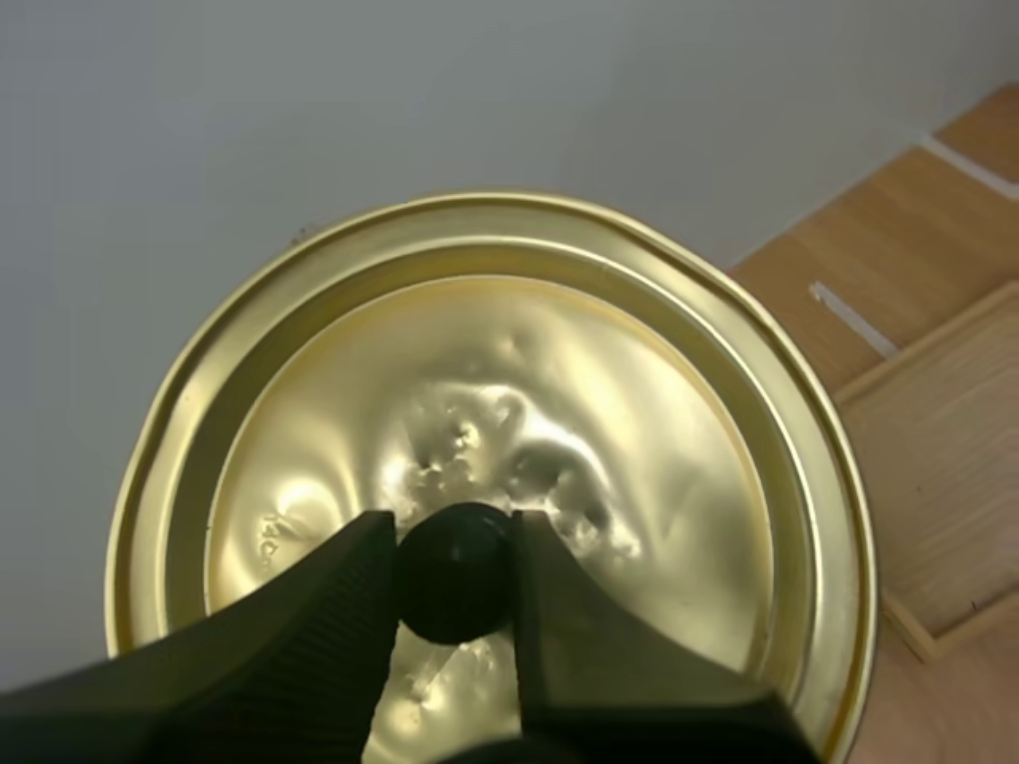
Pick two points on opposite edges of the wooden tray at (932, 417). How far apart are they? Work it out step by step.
True span ~ 21.3 cm
Edges: (927, 336), (927, 659)
Span in the image = 659 - 336 = 323 px
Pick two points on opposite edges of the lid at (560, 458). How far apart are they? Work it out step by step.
True span ~ 15.7 cm
Edges: (157, 399), (863, 503)
Span in the image = sqrt((863 - 157)**2 + (503 - 399)**2) = 714 px
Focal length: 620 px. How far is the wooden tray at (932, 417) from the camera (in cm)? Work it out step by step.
Distance from the camera = focal length * true span / span in the image = 620 * 21.3 / 323 = 40.9 cm
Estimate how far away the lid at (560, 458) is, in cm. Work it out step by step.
Distance from the camera = focal length * true span / span in the image = 620 * 15.7 / 714 = 13.6 cm
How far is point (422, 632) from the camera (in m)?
0.121
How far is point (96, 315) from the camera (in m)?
0.293
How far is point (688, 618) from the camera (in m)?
0.134
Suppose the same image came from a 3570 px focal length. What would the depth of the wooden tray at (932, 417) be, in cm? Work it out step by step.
Distance from the camera = focal length * true span / span in the image = 3570 * 21.3 / 323 = 235.4 cm
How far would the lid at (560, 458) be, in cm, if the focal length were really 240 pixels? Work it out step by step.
Distance from the camera = focal length * true span / span in the image = 240 * 15.7 / 714 = 5.3 cm
